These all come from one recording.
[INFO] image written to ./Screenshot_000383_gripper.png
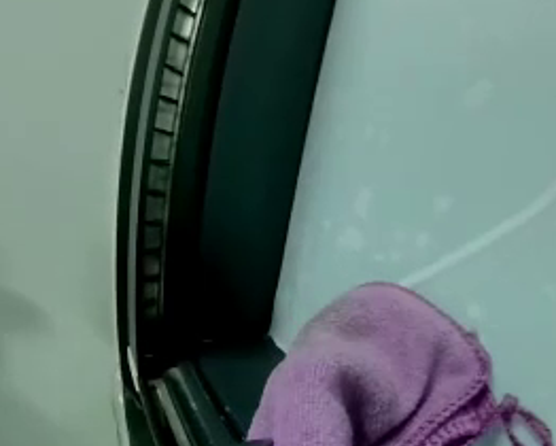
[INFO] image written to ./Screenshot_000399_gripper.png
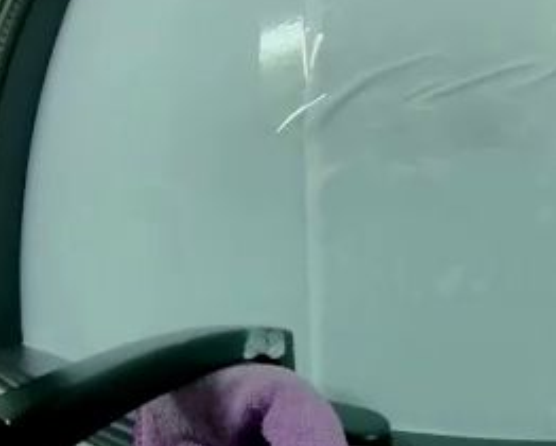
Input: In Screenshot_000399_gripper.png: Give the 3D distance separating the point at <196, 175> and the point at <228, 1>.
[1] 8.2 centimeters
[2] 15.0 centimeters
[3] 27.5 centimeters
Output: [2] 15.0 centimeters
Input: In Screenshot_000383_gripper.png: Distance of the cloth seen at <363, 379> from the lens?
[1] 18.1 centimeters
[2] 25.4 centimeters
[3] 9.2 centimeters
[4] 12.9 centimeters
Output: [3] 9.2 centimeters
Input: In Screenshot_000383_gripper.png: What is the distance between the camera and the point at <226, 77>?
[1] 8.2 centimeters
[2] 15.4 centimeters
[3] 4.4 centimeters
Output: [2] 15.4 centimeters
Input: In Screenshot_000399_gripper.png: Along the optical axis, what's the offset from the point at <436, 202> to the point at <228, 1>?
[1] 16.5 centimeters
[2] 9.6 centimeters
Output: [2] 9.6 centimeters
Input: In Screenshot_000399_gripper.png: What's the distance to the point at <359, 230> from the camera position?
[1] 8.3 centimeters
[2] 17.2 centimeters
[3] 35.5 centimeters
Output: [2] 17.2 centimeters
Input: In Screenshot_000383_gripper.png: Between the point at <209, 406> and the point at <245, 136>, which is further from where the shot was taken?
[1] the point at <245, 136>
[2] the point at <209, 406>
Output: [1] the point at <245, 136>
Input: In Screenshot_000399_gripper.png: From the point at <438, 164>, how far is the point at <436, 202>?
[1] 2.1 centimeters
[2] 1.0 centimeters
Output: [1] 2.1 centimeters
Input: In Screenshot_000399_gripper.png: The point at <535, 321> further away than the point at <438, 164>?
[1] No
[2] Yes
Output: [1] No
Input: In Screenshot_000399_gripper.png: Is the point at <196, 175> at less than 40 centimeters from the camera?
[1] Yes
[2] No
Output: [1] Yes
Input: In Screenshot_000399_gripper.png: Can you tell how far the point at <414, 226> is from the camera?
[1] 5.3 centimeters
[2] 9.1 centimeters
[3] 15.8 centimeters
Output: [3] 15.8 centimeters
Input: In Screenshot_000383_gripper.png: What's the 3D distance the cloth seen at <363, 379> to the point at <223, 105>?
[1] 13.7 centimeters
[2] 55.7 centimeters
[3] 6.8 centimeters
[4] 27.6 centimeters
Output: [1] 13.7 centimeters
